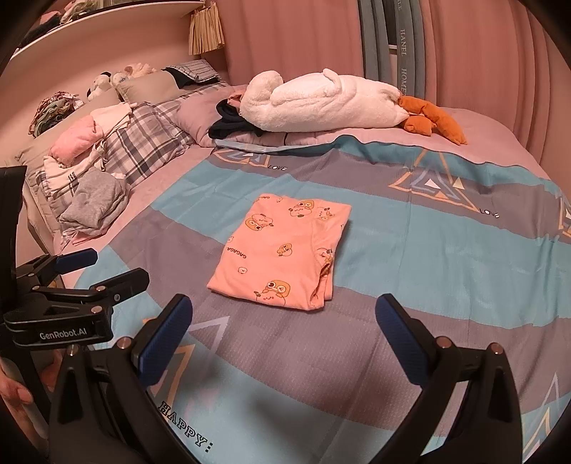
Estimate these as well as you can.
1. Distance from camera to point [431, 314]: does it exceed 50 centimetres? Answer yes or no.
No.
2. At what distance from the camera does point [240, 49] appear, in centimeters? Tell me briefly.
Roughly 109.5 centimetres.
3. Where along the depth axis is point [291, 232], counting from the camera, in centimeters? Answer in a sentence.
I'd say 34.7 centimetres.
